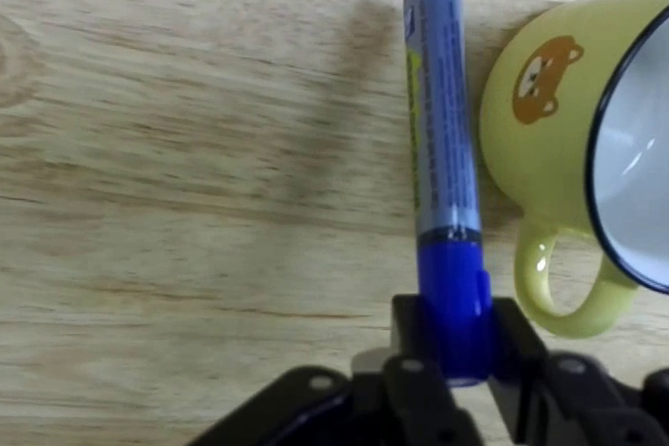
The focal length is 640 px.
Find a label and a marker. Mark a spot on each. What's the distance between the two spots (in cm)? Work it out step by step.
Label: pixel (442, 157), depth: about 17.7 cm
Marker: pixel (454, 284), depth: about 16.4 cm
Difference across the image: about 3.5 cm
Depth difference = 17.7 - 16.4 = 1.3 cm
Total distance = sqrt(difference across the image^2 + depth difference^2) = sqrt(3.5^2 + 1.3^2) = 3.7 cm
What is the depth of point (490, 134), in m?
0.247
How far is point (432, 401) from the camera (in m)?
0.112
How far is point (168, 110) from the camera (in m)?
0.228
